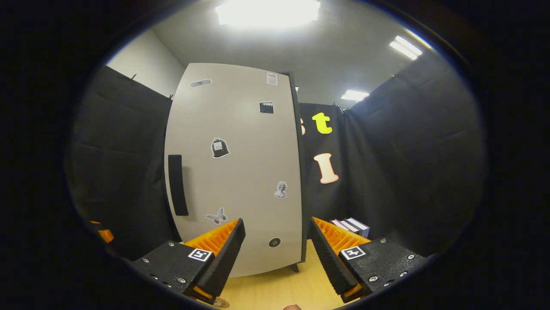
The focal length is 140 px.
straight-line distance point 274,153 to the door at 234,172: 11.2 centimeters
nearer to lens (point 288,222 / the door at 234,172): the door at 234,172
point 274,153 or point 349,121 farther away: point 349,121
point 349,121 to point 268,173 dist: 109.7 centimeters
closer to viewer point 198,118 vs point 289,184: point 198,118
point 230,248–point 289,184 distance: 27.6 centimeters
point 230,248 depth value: 8.6 centimeters
